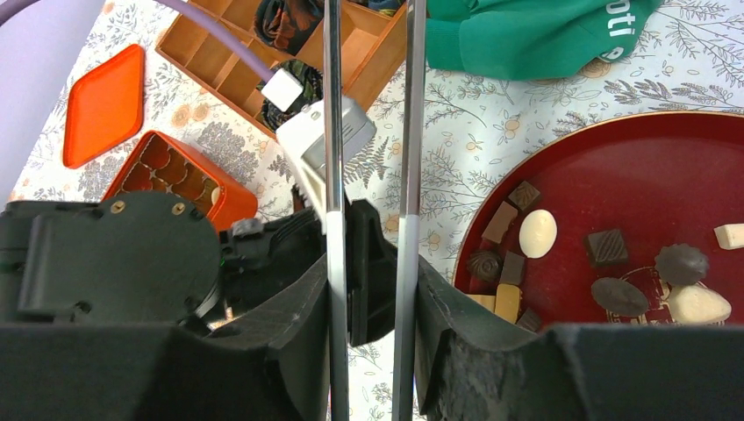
Lining my fingers up with the red plate at column 641, row 174 takes a sideways move of 21 centimeters right.
The sideways correction needed to align the end effector with the orange box at column 166, row 167 is 27 centimeters left.
Right now, the wooden compartment tray at column 375, row 60 is 30 centimeters from the gripper tips.
The axial distance from the jaws to the red plate at column 641, row 174 is 13 centimeters.
